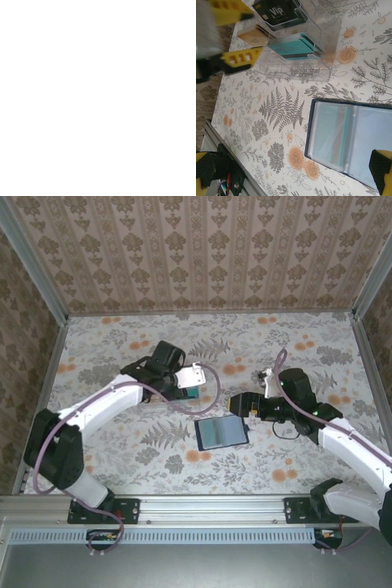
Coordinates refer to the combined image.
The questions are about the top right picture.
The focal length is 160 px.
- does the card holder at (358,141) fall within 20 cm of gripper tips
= yes
